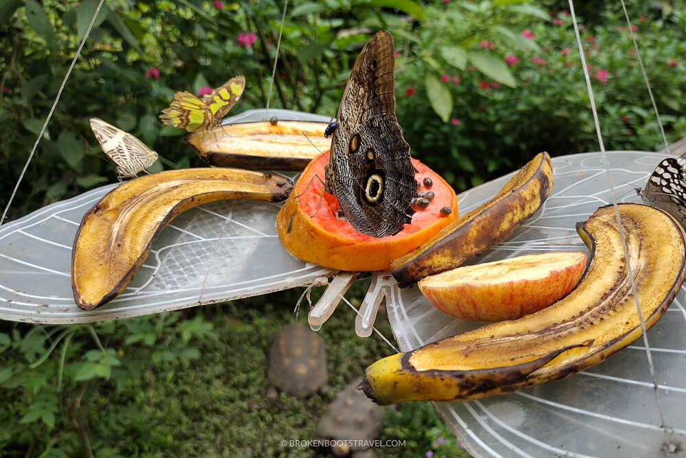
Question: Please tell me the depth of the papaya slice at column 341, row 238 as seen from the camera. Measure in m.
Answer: 0.412 m

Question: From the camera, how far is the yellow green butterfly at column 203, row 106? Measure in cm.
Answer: 48.2 cm

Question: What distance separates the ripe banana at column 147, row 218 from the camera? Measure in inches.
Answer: 17.1 in

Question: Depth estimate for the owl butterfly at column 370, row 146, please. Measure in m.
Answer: 0.402 m

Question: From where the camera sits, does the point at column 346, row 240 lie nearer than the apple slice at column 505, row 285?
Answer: no

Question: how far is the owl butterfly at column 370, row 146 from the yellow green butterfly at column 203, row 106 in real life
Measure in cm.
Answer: 14.1 cm

